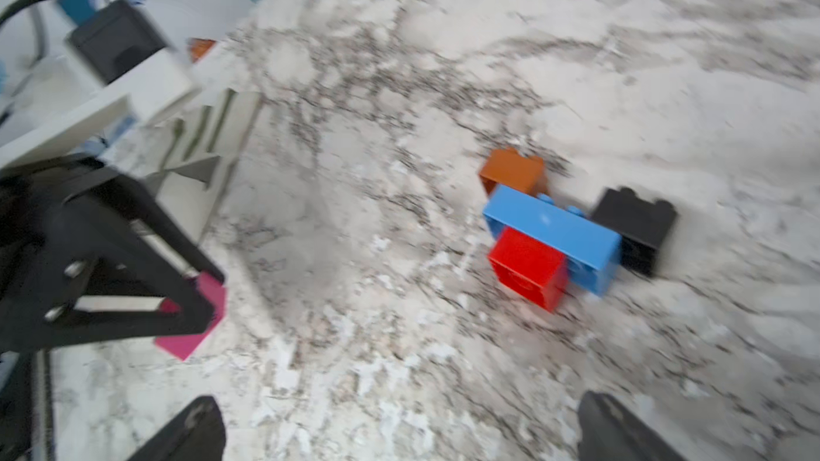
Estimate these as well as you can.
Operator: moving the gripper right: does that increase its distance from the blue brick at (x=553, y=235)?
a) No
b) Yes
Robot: a) No
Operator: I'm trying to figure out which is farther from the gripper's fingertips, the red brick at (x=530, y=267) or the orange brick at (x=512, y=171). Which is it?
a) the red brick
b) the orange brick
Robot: b) the orange brick
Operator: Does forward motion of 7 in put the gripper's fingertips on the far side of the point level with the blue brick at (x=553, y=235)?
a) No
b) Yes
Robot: b) Yes
